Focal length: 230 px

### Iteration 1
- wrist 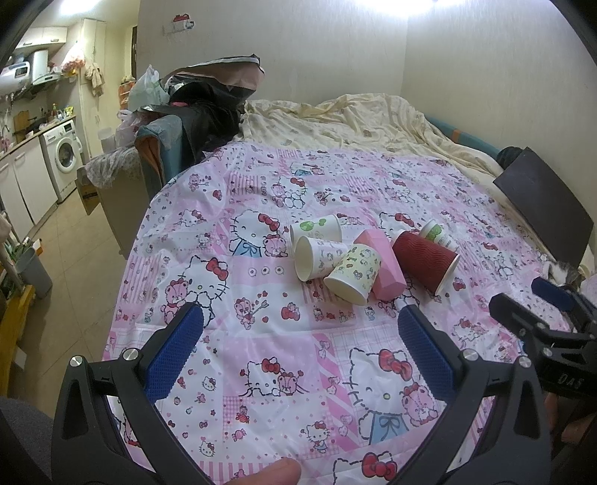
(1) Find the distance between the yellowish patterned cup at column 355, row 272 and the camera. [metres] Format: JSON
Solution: {"estimate_m": 0.298}
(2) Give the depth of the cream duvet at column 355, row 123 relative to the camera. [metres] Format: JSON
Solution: {"estimate_m": 1.264}

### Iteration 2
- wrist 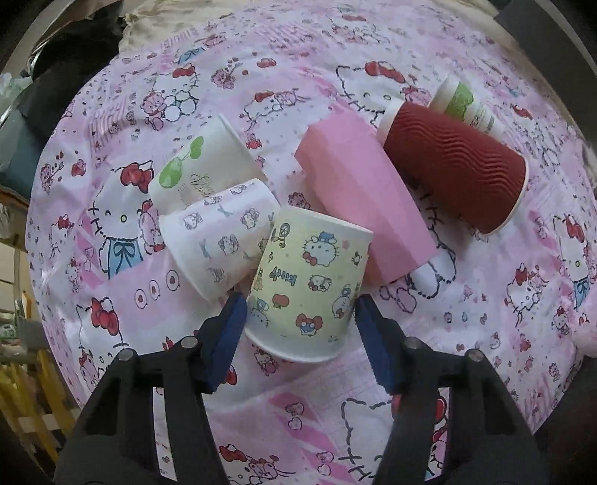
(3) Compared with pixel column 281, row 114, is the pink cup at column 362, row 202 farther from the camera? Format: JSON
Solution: {"estimate": false}

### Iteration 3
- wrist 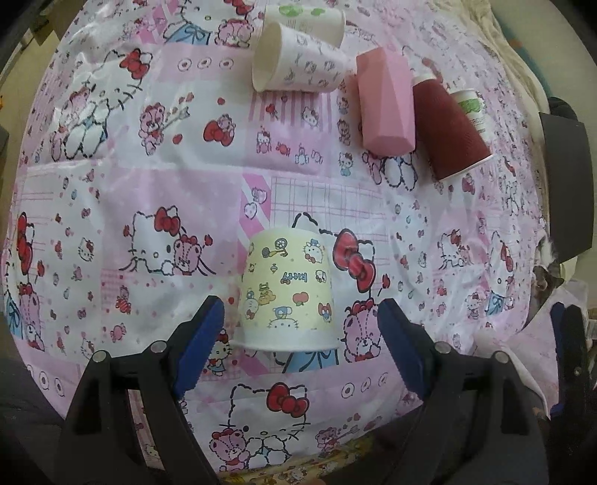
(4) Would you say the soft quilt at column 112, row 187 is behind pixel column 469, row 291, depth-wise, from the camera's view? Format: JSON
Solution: {"estimate": false}
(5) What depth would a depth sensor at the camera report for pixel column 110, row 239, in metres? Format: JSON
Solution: {"estimate_m": 0.136}
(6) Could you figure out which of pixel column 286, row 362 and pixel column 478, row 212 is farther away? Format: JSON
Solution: {"estimate": "pixel column 478, row 212"}

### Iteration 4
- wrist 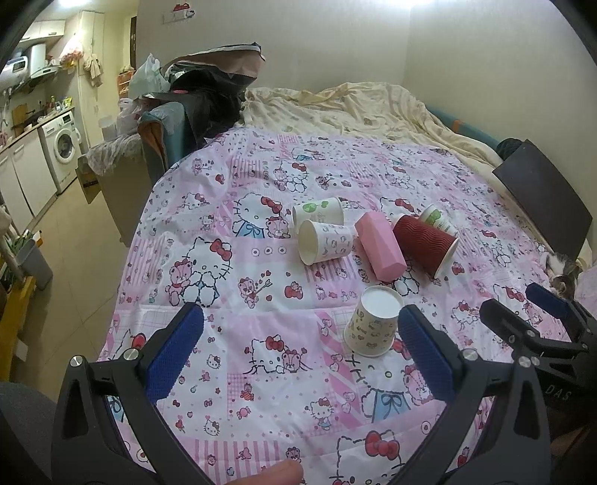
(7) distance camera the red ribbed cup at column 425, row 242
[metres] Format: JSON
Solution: {"estimate_m": 0.361}
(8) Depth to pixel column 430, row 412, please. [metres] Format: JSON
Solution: {"estimate_m": 0.185}
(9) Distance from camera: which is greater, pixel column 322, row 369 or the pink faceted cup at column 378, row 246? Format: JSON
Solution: {"estimate": "pink faceted cup at column 378, row 246"}
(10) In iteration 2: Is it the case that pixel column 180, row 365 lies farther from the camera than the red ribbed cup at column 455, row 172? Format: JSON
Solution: {"estimate": false}
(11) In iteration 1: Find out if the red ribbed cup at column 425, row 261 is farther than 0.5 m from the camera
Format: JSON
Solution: {"estimate": false}
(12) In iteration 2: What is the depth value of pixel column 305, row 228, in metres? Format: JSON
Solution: {"estimate_m": 0.099}
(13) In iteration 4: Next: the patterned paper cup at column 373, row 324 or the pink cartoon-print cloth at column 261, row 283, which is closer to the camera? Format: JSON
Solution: {"estimate": "patterned paper cup"}
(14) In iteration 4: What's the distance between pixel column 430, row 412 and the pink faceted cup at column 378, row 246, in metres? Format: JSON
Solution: {"estimate_m": 0.266}
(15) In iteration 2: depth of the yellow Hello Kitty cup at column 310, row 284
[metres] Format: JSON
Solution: {"estimate_m": 0.098}
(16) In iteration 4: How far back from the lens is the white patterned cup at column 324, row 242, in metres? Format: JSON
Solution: {"estimate_m": 0.338}
